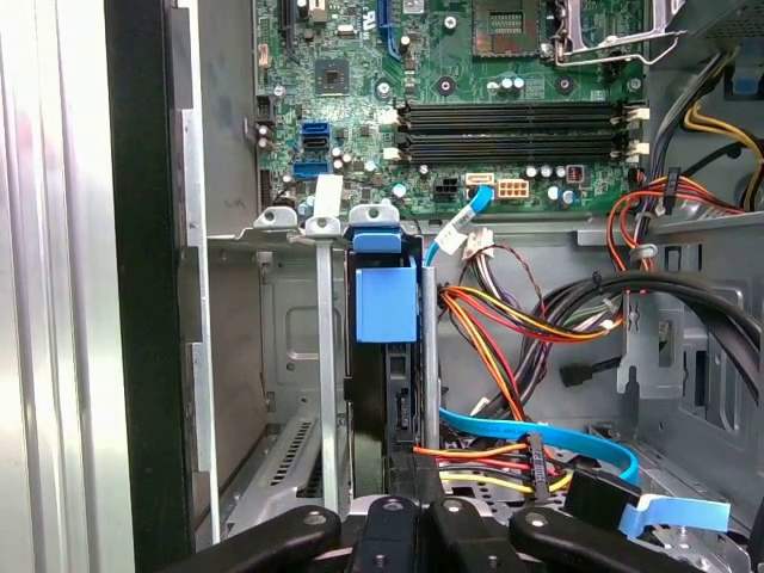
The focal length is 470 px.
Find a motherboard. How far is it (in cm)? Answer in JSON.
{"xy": [427, 100], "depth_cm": 30.0}
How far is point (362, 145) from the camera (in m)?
0.301
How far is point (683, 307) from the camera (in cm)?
26.3
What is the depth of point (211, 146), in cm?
23.6
